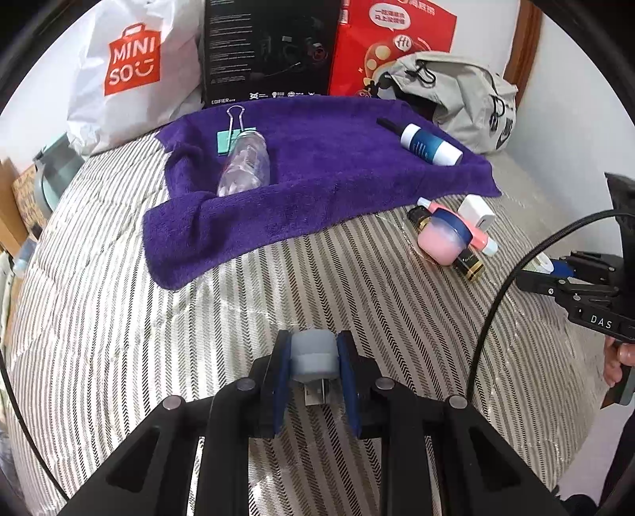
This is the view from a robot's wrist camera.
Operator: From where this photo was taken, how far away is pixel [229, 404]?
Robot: That's 2.6 inches.
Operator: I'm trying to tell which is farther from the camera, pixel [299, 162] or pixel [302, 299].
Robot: Pixel [299, 162], I'd say.
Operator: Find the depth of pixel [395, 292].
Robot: I'd say 6.0 inches.
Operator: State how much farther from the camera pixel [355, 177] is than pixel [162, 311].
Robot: It's 1.2 inches farther away.
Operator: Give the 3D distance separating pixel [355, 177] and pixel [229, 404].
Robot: My estimate is 6.1 inches.
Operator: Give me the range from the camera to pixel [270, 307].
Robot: About 5.4 inches.
